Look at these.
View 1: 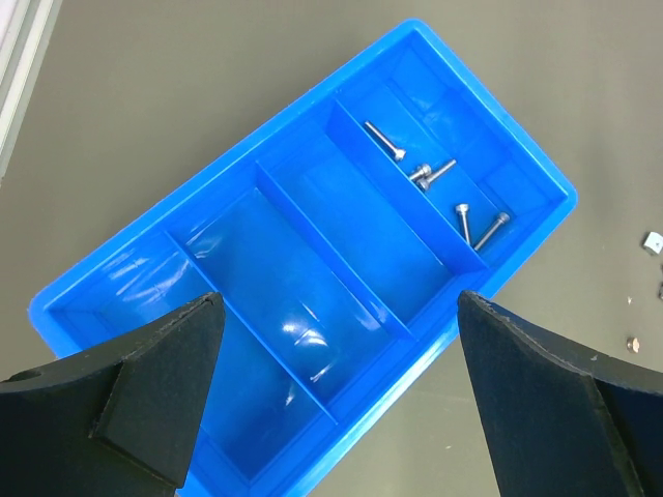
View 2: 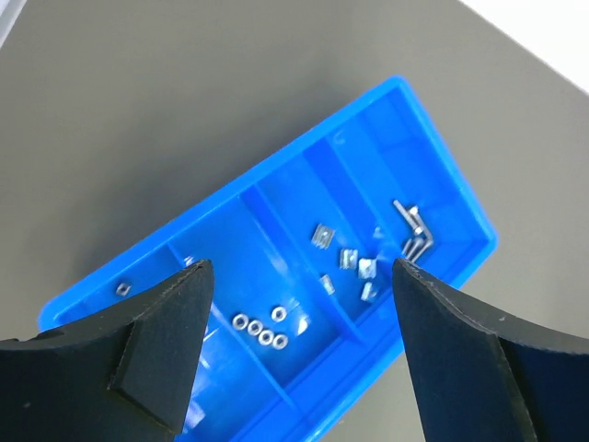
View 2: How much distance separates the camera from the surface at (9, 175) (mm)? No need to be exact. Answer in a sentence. The distance from the camera to the surface at (9, 175) is 287 millimetres.
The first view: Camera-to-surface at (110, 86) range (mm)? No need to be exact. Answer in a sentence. The distance between the lens and the surface at (110, 86) is 354 millimetres.
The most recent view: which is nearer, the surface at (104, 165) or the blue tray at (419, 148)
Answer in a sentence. In the depth comparison of the surface at (104, 165) and the blue tray at (419, 148), the closer one is the surface at (104, 165).
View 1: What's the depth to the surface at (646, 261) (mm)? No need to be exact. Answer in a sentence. Measured from the camera, the surface at (646, 261) is 416 millimetres away.
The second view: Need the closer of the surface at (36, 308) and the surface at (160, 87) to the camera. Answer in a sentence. Of the two, the surface at (36, 308) and the surface at (160, 87), the one nearest the camera is the surface at (36, 308).
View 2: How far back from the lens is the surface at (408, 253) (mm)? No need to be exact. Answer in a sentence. The surface at (408, 253) has a depth from the camera of 408 millimetres.
